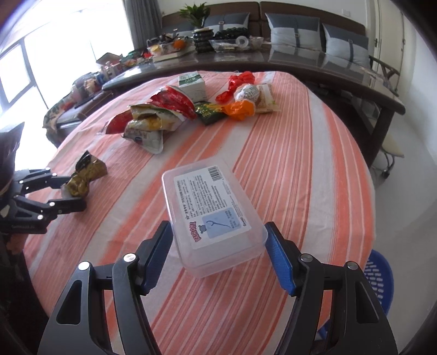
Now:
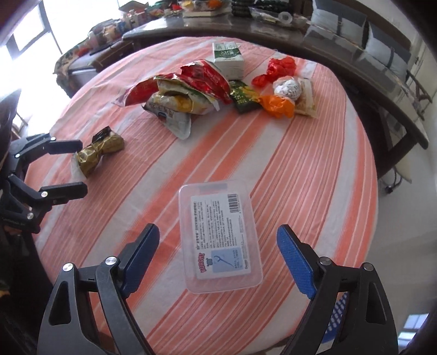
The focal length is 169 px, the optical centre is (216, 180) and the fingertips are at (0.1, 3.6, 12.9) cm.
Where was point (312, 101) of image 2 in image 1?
[272, 98]
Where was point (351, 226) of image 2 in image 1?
[343, 191]
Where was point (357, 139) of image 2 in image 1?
[325, 118]
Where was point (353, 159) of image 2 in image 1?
[325, 135]
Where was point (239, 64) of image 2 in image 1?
[201, 85]
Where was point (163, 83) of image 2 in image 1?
[135, 109]
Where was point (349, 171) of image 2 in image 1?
[324, 145]
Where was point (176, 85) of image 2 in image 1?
[146, 108]
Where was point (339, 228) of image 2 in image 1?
[330, 195]
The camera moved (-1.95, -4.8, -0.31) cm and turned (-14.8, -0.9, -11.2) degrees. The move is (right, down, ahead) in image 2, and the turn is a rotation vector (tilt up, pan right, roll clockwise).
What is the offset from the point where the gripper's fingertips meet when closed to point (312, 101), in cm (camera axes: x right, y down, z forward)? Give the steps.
Same point in image 1: (272, 98)
Lens distortion: too large to triangulate
Depth by eye ≈ 18.9 cm
Right of the camera ≈ 13.4 cm
Down from the camera ≈ -11.1 cm
From the fingertips = (right, down, depth) − fingertips = (13.4, -11.1, 18.9) − (0.1, 3.6, 12.9) = (13.3, -14.7, 6.0) cm
Would closing now pinch that exact spot? no
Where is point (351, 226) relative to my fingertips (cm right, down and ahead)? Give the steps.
Same point in image 1: (343, 191)
Lens distortion: too large to triangulate
Depth by eye ≈ 13.4 cm
Right of the camera ≈ 14.5 cm
Down from the camera ≈ 5.0 cm
From the fingertips = (right, down, depth) − fingertips = (14.5, 5.0, 13.4) − (0.1, 3.6, 12.9) = (14.4, 1.4, 0.5) cm
Would closing now pinch that exact spot? no
